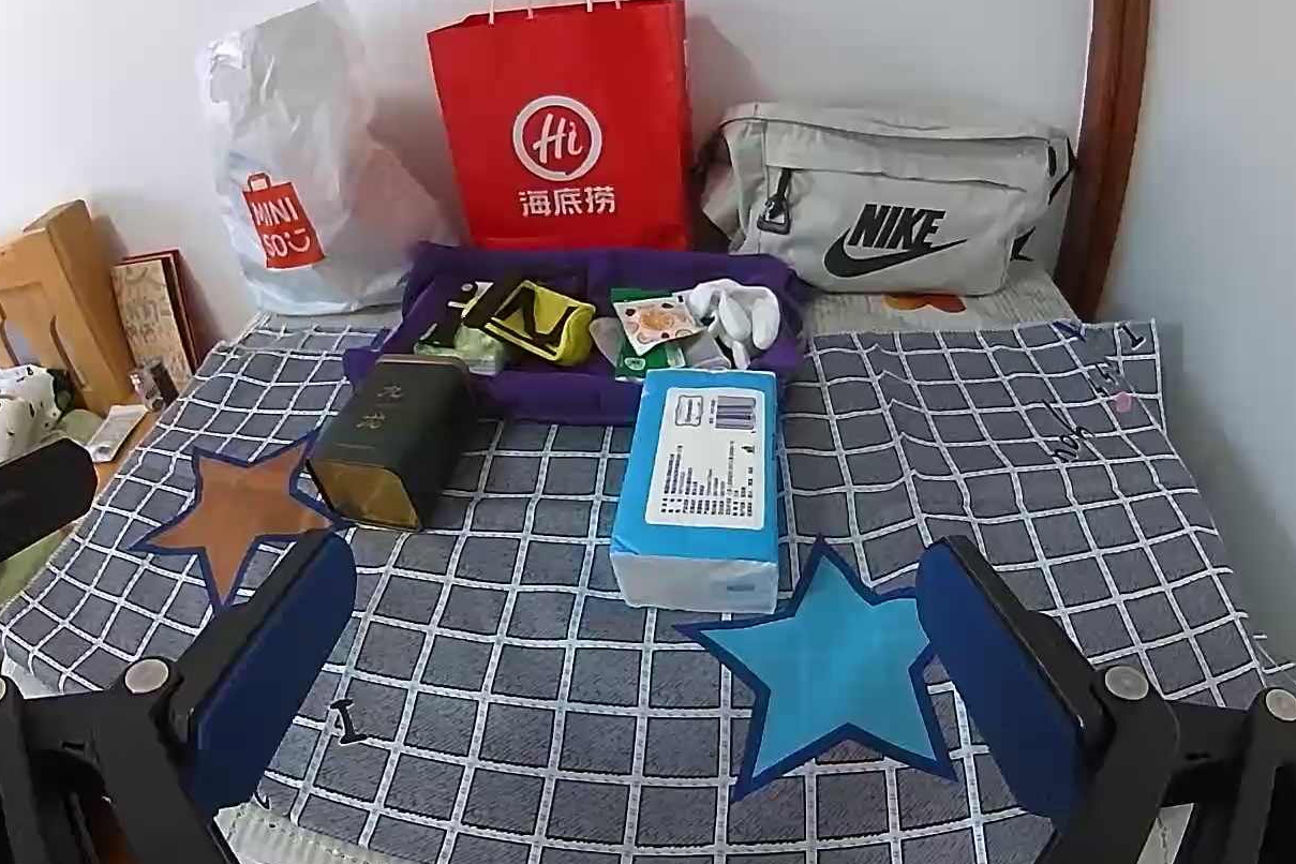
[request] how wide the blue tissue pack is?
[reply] About 8.8 centimeters, judging by the image.
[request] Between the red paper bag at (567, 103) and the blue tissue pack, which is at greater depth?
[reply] the red paper bag
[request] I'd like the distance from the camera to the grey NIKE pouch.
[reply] I'd estimate 57.2 centimeters.
